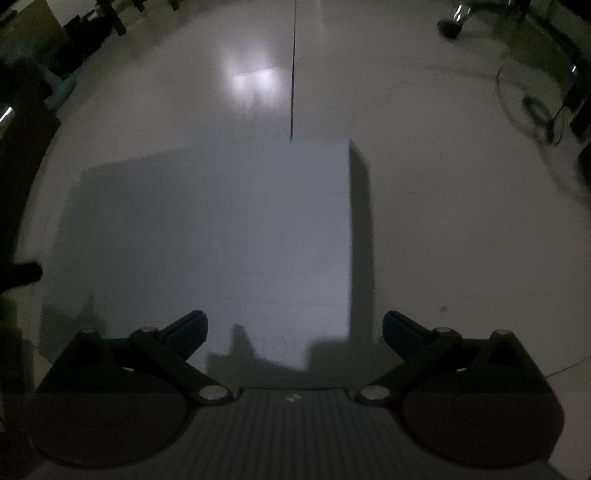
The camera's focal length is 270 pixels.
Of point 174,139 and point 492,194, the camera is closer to point 492,194.
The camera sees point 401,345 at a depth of eleven centimetres.
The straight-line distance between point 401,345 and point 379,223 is twenty-nine centimetres.
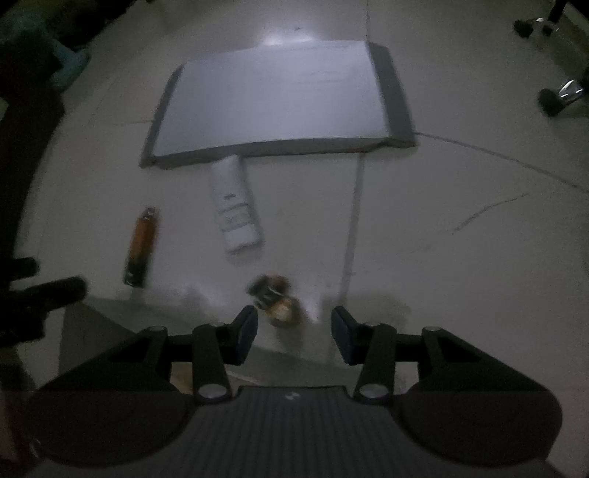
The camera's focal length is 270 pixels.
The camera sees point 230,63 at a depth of forty centimetres.
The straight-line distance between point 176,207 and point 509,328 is fifty centimetres.
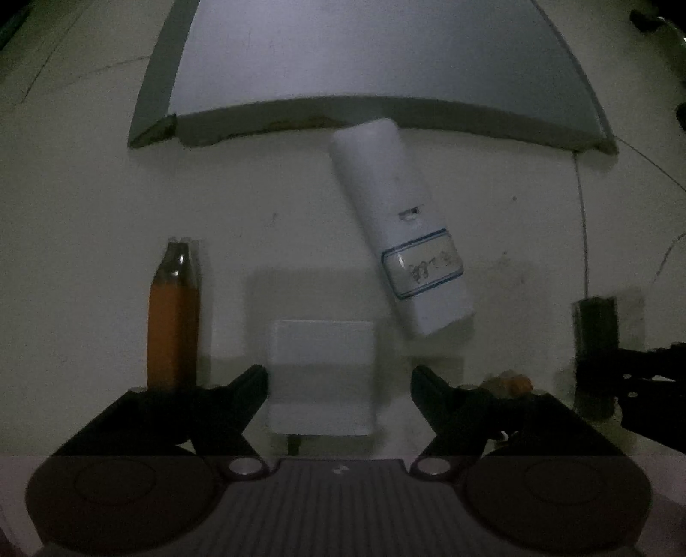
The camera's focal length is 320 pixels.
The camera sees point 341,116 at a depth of seventeen centimetres.
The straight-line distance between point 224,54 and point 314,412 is twenty-three centimetres.
